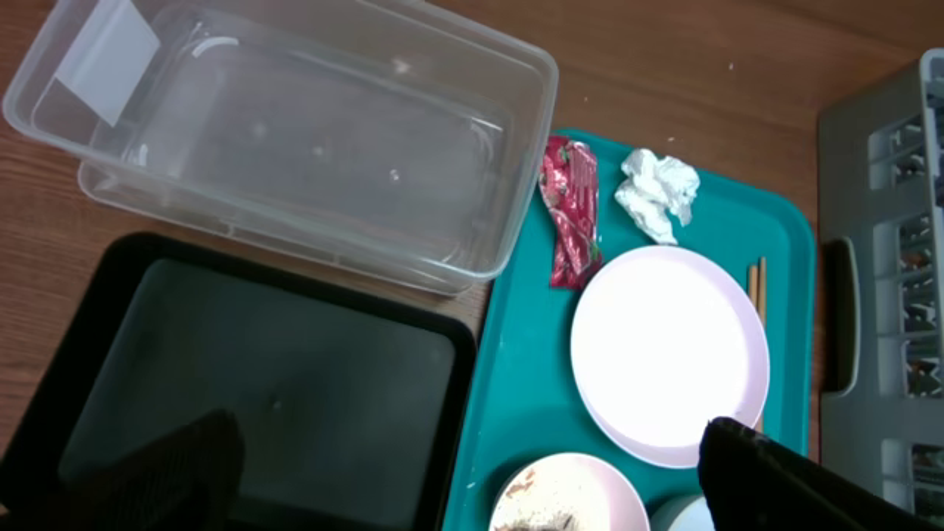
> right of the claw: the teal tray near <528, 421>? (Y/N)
Y
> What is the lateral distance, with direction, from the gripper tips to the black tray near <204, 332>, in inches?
Roughly 8.1 in left.
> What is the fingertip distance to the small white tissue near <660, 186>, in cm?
My estimate: 38.6 cm.
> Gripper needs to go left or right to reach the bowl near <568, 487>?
The bowl near <568, 487>? right.
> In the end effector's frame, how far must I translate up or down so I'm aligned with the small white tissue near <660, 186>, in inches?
Move the gripper 2.0 in down.
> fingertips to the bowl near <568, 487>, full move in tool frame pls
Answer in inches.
Move the gripper 3.0 in right, 9.8 in down and 7.5 in forward.
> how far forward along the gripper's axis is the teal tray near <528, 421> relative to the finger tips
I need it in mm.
227 mm.
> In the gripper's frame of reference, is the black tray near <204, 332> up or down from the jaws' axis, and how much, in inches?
Move the gripper 5.3 in down.
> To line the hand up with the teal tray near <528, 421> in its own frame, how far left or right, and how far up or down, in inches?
Go 1.8 in right and 8.4 in down.
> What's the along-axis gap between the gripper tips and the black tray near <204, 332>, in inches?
9.2 in from the fingertips.
